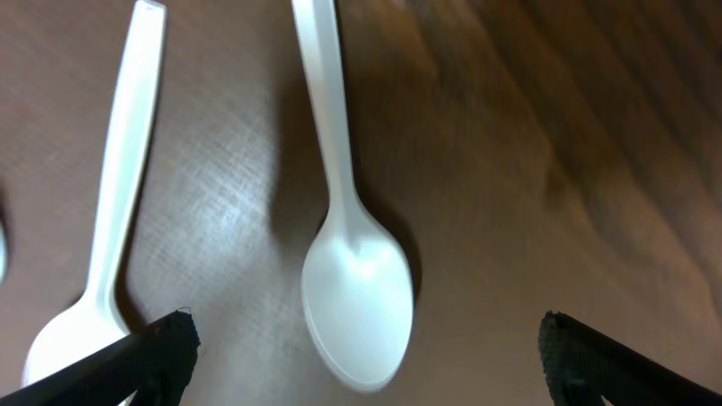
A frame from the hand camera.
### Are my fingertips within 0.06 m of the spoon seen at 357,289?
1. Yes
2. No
1. Yes

